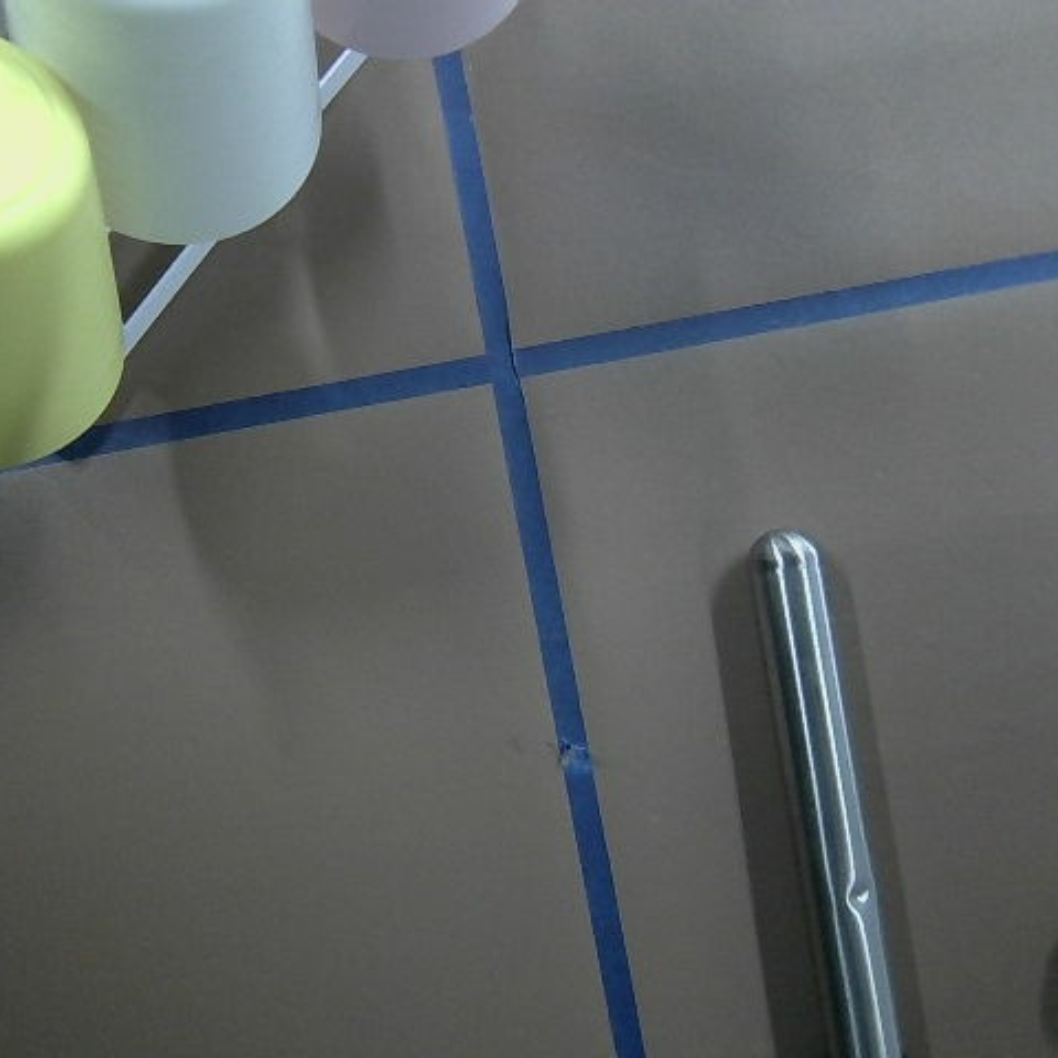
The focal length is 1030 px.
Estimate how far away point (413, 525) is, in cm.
34.4
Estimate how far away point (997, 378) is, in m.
0.346
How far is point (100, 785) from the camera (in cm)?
34.3
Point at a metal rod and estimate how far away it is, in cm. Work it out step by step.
Position in the image: (796, 618)
Edges: (802, 800), (858, 790)
Span in pixels = √((858 - 802)² + (800 - 790)²) = 57 px
Physical span ≈ 1.8 cm
Depth = focal length · physical span / span in pixels = 1030 · 1.8 / 57 = 32.5 cm
